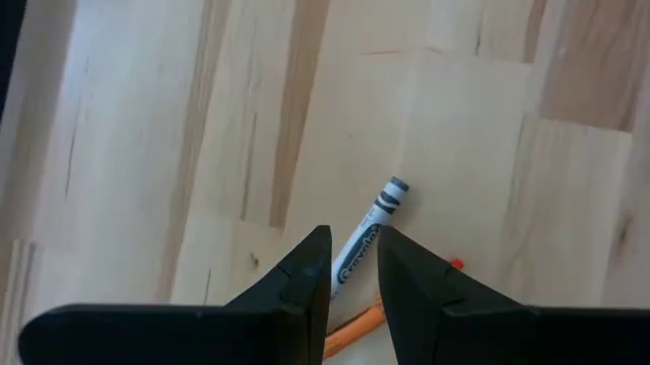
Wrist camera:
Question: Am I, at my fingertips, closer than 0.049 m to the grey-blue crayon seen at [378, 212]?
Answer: Yes

